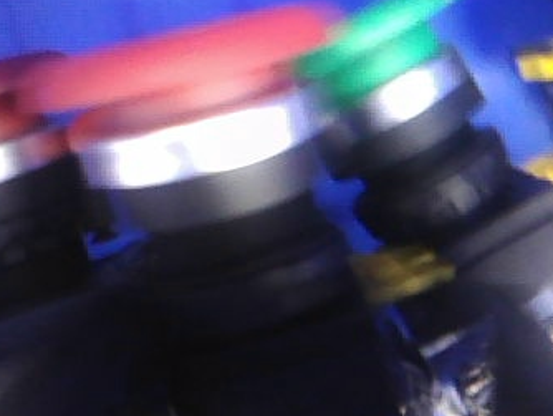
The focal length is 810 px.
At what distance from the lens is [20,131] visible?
12.6 centimetres

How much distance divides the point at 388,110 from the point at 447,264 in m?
0.026

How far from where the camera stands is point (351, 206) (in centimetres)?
14.2

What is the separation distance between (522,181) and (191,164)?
0.220ft

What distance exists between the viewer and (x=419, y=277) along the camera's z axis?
0.121m

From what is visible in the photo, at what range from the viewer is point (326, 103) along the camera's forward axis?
0.130m

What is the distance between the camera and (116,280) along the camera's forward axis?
4.94 inches

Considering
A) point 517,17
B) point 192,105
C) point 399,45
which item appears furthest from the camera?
point 517,17

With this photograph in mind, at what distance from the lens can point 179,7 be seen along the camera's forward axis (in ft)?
0.512

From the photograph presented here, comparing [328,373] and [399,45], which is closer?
[328,373]

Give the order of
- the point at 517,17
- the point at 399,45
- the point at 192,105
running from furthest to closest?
the point at 517,17
the point at 399,45
the point at 192,105

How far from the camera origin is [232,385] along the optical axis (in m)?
0.101

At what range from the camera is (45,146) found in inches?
5.04

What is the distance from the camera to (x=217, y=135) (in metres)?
0.091

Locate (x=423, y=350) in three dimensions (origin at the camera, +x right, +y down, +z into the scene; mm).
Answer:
(24, 23, 134)

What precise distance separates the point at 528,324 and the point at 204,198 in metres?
0.046

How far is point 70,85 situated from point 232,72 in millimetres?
17

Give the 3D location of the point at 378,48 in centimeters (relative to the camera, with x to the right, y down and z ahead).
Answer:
(1.6, -2.5, 12.4)

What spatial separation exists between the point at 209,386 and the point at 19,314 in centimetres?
4.2

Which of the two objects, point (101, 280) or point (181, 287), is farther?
point (101, 280)

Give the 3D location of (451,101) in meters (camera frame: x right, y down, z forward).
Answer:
(0.028, -0.017, 0.128)

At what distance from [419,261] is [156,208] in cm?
5.0
